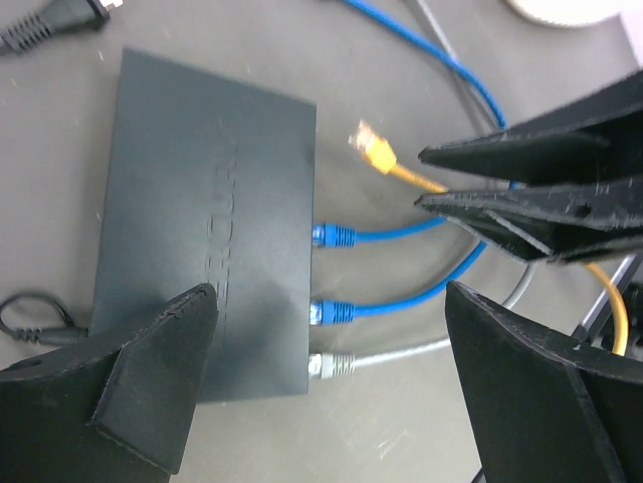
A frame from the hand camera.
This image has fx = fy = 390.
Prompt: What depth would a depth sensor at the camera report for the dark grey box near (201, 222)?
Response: Roughly 18.3 centimetres from the viewpoint.

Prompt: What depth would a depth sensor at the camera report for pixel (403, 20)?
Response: Roughly 30.2 centimetres from the viewpoint.

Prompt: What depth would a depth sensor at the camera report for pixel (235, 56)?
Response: Roughly 23.0 centimetres from the viewpoint.

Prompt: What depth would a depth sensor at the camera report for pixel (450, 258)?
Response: Roughly 29.6 centimetres from the viewpoint.

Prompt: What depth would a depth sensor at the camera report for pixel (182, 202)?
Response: Roughly 18.0 centimetres from the viewpoint.

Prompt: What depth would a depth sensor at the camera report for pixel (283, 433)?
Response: Roughly 21.7 centimetres from the viewpoint.

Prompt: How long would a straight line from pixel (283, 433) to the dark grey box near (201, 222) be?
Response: The distance is about 12.5 centimetres.

